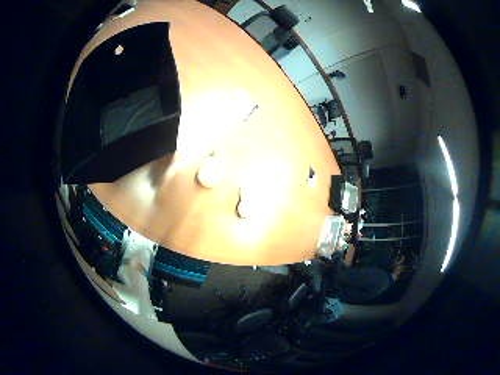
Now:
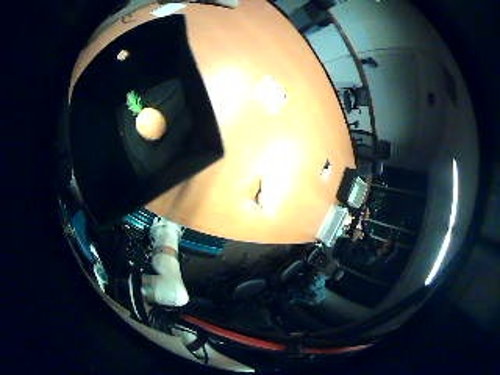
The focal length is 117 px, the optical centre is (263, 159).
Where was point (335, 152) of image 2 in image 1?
[317, 160]
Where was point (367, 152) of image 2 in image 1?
[350, 159]
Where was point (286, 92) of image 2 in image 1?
[258, 103]
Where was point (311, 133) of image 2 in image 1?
[289, 141]
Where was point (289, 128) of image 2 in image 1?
[266, 136]
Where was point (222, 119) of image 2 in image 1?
[196, 125]
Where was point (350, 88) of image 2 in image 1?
[323, 103]
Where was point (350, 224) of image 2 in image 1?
[350, 232]
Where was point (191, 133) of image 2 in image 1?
[165, 137]
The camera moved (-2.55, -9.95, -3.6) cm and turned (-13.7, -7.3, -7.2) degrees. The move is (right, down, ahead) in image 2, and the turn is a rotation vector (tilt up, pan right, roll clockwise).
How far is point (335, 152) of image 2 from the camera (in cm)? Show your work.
In image 1: (317, 160)
Lens distortion: too large to triangulate
Depth ~ 102.4 cm
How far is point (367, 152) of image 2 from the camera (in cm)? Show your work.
In image 1: (350, 159)
Lens distortion: too large to triangulate
Depth ~ 263.7 cm
